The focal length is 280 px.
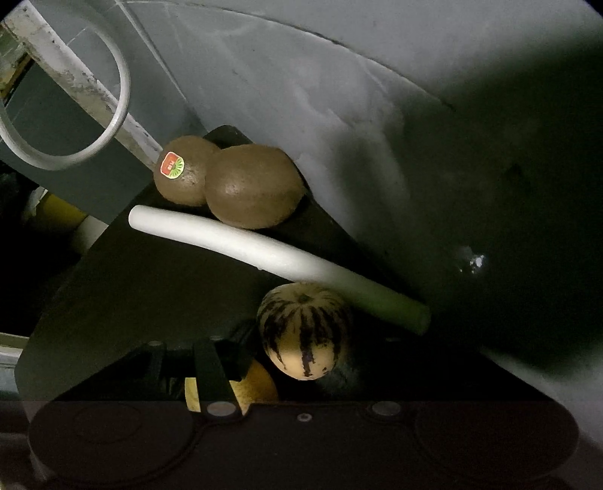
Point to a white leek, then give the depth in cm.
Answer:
(271,254), 17.7 cm

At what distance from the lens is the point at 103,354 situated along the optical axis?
0.201m

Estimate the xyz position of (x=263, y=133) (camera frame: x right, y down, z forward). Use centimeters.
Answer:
(-3.0, -8.8, 18.2)

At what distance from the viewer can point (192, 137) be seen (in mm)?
199

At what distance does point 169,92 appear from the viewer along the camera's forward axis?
374 millimetres

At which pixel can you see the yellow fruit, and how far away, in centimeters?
[253,392], 12.2 centimeters

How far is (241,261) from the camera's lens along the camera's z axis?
0.203 metres

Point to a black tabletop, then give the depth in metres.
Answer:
(151, 283), 0.210 metres

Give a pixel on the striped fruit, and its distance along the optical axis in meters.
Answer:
(303, 332), 0.131 meters

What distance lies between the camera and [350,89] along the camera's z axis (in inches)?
2.76

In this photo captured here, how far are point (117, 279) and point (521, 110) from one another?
0.284 metres

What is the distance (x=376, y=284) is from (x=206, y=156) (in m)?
0.148

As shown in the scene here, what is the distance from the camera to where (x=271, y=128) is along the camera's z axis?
0.158m

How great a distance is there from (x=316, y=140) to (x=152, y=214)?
15.3 centimetres

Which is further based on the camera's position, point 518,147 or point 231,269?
point 231,269

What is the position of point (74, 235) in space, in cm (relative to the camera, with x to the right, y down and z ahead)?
(-132.7, -13.8, 120.4)

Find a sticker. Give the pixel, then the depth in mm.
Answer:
(178, 169), 185 mm

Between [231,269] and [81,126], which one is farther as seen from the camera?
[81,126]

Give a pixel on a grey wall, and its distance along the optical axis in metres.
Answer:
[339, 94], 0.077 metres

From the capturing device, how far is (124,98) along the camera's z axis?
273 millimetres

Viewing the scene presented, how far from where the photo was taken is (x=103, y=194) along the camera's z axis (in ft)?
2.565

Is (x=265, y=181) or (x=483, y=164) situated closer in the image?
(x=483, y=164)

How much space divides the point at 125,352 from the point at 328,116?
235 millimetres
